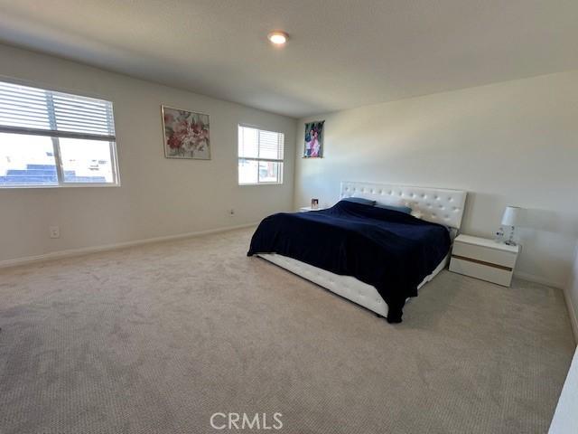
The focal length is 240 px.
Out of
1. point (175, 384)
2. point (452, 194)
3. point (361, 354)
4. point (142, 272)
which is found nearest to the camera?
point (175, 384)

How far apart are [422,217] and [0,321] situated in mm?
4593

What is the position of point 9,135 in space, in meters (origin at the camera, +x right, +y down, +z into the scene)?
(-3.05, -0.89, 2.60)

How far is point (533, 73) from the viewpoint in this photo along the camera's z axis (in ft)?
8.59

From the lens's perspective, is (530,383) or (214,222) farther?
(214,222)

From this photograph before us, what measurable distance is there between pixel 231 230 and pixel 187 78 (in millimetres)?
2624

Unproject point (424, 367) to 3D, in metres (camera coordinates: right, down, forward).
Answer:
(0.89, 0.98, 1.56)

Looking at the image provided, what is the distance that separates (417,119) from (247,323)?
370cm

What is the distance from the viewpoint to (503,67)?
2494mm

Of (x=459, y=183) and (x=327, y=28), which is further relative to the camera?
(x=459, y=183)

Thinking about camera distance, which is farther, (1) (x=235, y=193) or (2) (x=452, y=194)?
(1) (x=235, y=193)

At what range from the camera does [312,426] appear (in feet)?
3.88

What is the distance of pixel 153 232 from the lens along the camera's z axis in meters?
3.79

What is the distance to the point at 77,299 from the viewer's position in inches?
85.6

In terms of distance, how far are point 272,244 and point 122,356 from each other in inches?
70.4

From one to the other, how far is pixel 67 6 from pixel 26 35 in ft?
3.04

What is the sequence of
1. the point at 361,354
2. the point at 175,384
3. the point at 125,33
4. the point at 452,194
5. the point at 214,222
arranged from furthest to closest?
the point at 214,222 → the point at 452,194 → the point at 125,33 → the point at 361,354 → the point at 175,384

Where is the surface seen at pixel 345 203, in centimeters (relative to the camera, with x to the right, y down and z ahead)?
(92, -21, 388)

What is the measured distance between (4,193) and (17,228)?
40cm

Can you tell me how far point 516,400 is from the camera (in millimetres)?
1349

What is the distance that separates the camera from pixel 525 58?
229 centimetres

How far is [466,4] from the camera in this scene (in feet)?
5.26

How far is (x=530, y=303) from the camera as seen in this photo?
2.38 m
